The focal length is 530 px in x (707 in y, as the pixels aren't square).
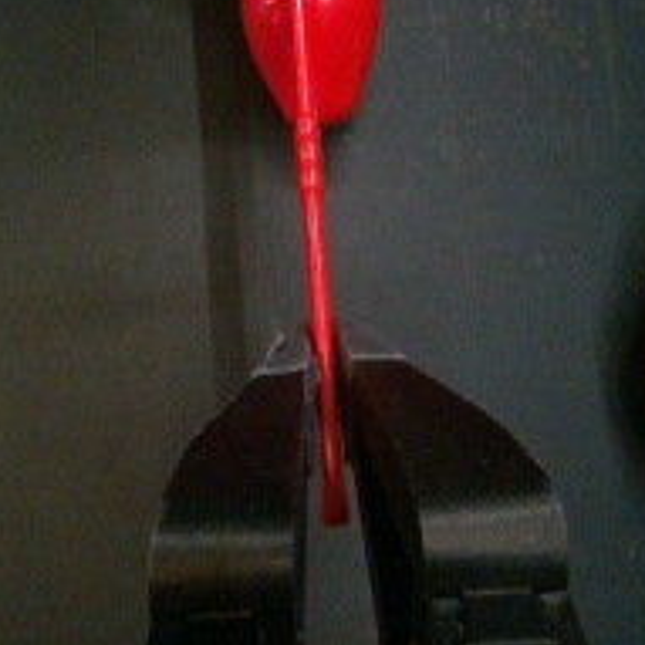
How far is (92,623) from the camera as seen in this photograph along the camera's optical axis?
0.692 ft

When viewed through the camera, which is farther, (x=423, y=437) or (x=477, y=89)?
(x=477, y=89)

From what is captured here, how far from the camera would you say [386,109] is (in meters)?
0.24

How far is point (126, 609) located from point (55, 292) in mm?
102

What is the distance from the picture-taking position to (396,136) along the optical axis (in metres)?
0.24

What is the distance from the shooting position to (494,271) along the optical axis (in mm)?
238

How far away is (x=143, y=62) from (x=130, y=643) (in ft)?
0.60

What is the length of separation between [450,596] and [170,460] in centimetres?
16.5

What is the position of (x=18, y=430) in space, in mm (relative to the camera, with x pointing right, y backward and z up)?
(-124, -212, -33)

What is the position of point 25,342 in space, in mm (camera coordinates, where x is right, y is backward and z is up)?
(-123, -214, -6)

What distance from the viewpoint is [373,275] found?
0.23 m

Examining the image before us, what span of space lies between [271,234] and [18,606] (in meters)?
0.15

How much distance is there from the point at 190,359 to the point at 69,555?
3.00 inches

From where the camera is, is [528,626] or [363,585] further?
[363,585]

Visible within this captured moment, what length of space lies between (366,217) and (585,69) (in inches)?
4.66

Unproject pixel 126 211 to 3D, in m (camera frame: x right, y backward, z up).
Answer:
(-0.084, -0.221, 0.036)

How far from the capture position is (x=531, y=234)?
241 millimetres

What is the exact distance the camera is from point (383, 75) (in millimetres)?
237

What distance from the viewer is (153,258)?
0.726 feet

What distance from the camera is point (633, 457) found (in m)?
0.24

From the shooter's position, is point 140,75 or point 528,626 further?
point 140,75
